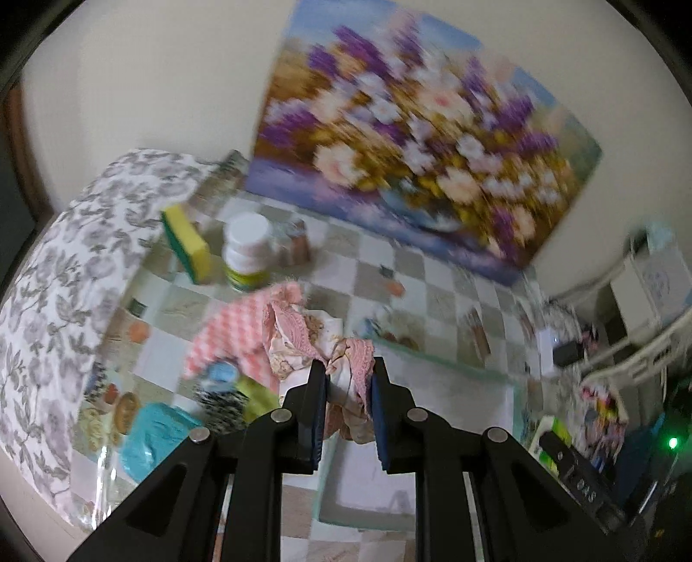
Q1. What distance separates the checkered table at (437, 277) from point (562, 290)? Tell me briefly.
A1. Roughly 49.8 cm in a straight line.

Q2. How far does the checkered table at (437, 277) lie from the point of view of this shot? Answer in a sentence.
A2. The depth is 46.8 cm.

Q3. Which one is deeper in the image, the sponge at (186, 242) or point (286, 154)? Answer in a sentence.
A3. The farther one is point (286, 154).

Q4. Estimate how far from the lens the white bottle at (246, 251) is. Tell me briefly.
A4. Approximately 27.0 cm.

Q5. Farther one, point (562, 290) or point (372, 133)? Answer in a sentence.
A5. Point (562, 290), it's more distant.

Q6. If you measured from the camera, how much farther would point (393, 127) be than the pink cloth at (229, 333)? Tell me briefly.
A6. About 8.7 cm further away.

Q7. Estimate how far from the lens point (460, 417) is. Tell me briefly.
A7. Approximately 33.7 cm.

